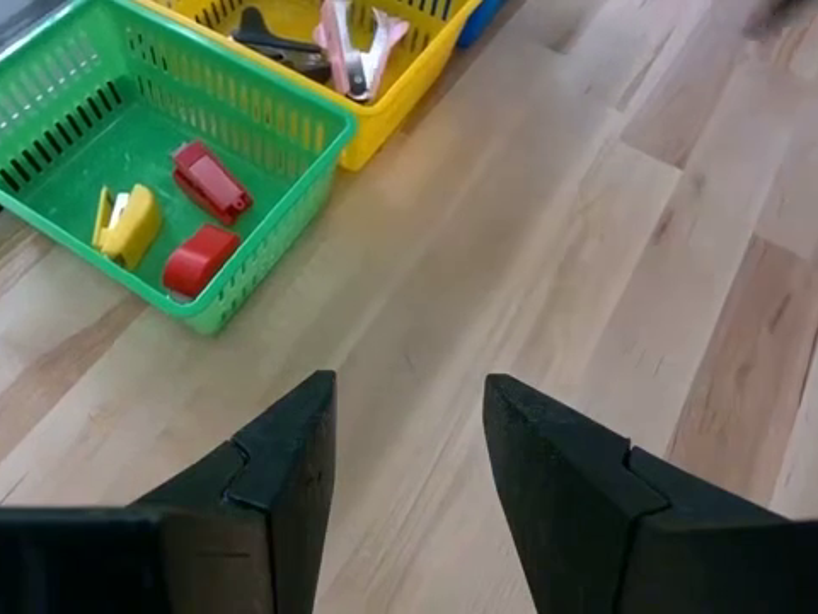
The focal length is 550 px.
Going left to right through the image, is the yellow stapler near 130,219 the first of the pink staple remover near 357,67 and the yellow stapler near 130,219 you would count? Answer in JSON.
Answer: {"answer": "yes"}
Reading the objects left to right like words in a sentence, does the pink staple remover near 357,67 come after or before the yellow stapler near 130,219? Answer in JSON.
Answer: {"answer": "after"}
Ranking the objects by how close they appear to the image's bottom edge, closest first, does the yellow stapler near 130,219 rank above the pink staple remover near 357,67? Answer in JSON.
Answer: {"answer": "yes"}
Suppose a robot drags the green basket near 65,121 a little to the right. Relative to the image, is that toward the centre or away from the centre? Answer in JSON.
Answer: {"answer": "toward the centre"}
